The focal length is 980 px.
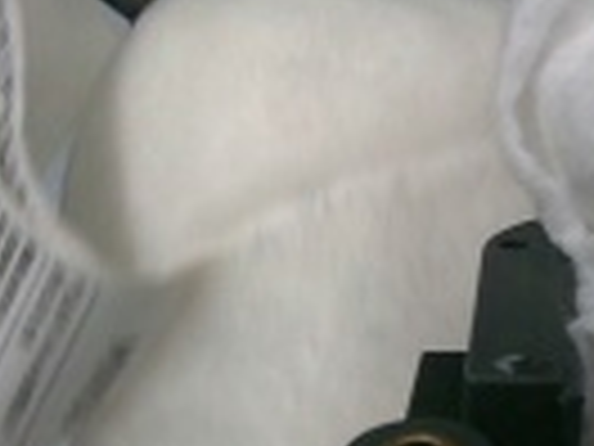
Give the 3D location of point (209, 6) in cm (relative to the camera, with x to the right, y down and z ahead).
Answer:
(-1.2, -3.1, 14.7)

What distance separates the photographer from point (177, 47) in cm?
14.5

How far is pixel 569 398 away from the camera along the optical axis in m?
0.072

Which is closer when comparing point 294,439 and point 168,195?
point 294,439

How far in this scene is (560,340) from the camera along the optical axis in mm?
77

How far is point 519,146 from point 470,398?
0.034 metres

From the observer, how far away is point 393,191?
121mm

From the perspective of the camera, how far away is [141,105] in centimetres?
14.5

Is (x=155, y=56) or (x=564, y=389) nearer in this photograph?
(x=564, y=389)

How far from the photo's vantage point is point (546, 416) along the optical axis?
0.236 ft

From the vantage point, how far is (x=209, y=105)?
0.141m

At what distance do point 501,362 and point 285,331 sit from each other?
5.9 cm

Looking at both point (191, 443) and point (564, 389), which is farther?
point (191, 443)

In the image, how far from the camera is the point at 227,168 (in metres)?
0.137

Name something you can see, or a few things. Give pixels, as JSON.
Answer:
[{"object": "white label", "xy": [6, 295]}]

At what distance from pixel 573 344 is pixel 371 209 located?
49mm

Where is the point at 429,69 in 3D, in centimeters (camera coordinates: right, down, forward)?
(1.8, -2.0, 13.0)
